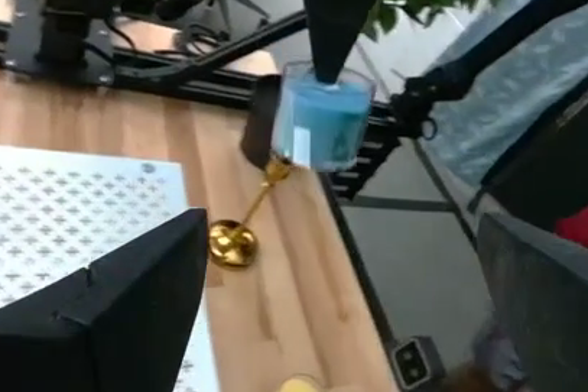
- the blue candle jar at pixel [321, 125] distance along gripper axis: 5in.
